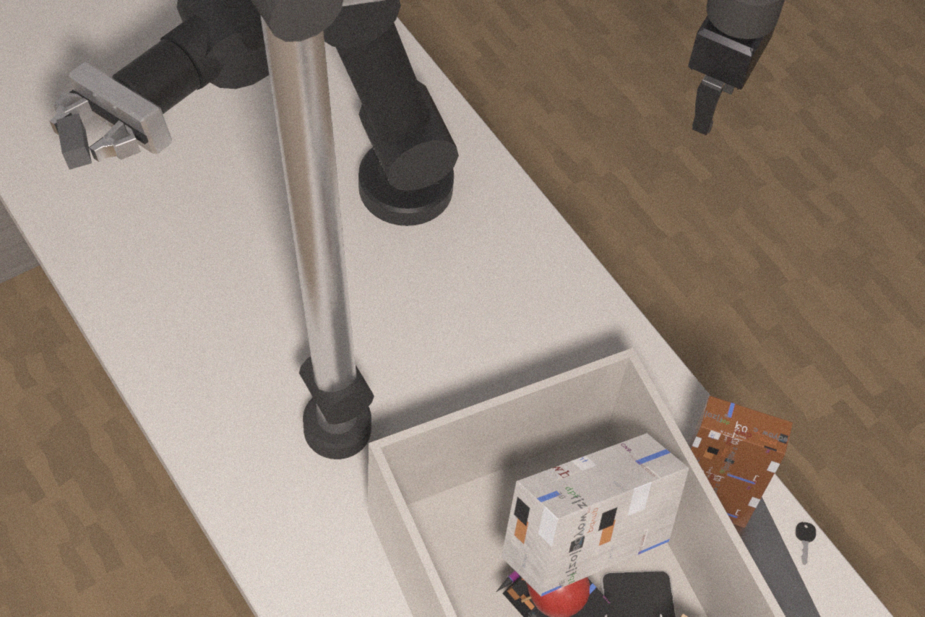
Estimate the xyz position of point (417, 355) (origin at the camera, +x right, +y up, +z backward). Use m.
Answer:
(-0.053, -0.055, -1.756)

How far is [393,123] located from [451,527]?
0.461 metres

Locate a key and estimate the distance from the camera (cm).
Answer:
[805, 537], 166.0 cm

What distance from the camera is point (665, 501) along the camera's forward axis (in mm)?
1464

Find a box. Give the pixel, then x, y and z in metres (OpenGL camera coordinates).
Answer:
[738,454], at (0.283, -0.149, -1.535)

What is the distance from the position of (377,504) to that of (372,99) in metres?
0.448

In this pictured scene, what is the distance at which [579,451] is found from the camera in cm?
169.9

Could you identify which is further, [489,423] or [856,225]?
[856,225]

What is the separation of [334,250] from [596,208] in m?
1.472

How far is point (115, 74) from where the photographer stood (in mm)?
1587

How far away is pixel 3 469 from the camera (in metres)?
2.419

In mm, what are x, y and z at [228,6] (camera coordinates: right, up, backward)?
(-251, 324, -1606)

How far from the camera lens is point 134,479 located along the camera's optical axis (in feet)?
7.953

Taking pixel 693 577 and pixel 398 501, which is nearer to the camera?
pixel 398 501

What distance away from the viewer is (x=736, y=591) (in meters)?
1.505

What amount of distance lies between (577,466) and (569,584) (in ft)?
0.386

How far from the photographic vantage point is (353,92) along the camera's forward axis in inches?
77.15

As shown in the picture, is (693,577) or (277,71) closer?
(277,71)

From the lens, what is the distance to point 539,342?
5.826 feet
